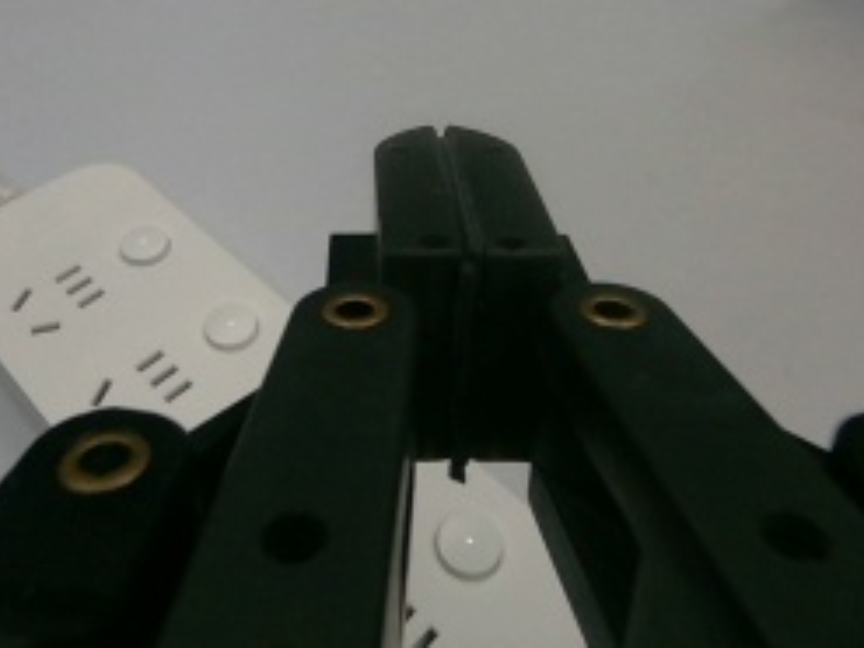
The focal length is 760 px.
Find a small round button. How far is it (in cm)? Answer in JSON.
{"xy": [466, 537], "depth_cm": 17.0}
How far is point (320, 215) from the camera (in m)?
0.286
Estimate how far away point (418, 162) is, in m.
0.107
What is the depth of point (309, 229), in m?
0.281
